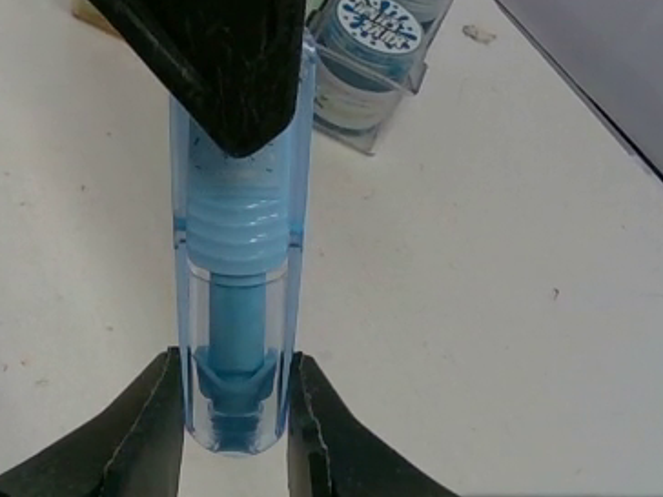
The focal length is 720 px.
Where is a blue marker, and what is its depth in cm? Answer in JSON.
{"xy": [239, 208], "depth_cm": 12.9}
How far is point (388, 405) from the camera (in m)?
0.391
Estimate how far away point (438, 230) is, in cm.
47.4
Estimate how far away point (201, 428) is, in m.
0.144
